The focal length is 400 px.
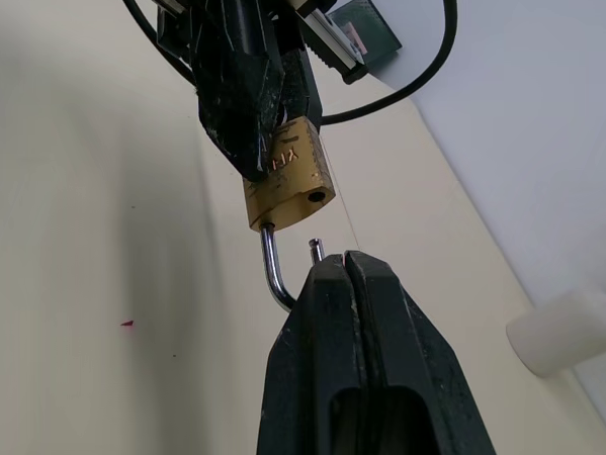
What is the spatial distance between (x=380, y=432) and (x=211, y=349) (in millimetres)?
188

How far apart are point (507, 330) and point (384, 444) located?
51.3 cm

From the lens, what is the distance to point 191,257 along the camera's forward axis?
0.264 metres

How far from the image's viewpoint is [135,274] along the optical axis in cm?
23.4

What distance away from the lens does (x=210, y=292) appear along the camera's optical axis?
0.256 m

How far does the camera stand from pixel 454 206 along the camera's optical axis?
2.122 feet

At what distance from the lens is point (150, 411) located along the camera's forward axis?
194mm

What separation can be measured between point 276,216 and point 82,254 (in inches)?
6.13

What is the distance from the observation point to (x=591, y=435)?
479mm

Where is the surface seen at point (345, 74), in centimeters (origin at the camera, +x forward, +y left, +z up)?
(18.4, -2.0, 7.1)

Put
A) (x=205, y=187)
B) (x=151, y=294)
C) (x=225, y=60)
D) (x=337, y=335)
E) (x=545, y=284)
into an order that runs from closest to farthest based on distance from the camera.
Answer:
(x=337, y=335) < (x=225, y=60) < (x=151, y=294) < (x=205, y=187) < (x=545, y=284)

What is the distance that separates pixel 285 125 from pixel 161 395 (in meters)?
0.155

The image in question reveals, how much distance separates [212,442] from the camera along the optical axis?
202 mm

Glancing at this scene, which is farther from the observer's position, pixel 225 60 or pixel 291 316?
pixel 225 60

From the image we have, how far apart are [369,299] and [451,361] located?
17 millimetres

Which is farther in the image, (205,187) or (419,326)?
(205,187)

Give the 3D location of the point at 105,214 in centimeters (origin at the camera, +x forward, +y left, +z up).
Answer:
(24.7, 12.2, 0.8)

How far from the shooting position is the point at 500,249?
70.6 cm

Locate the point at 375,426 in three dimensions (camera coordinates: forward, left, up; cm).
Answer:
(6.2, -1.1, -3.1)

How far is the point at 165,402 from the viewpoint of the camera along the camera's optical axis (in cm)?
20.0

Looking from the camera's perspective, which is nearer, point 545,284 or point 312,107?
point 312,107

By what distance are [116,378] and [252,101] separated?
0.512 feet

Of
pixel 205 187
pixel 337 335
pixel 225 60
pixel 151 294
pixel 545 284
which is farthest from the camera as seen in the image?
pixel 545 284
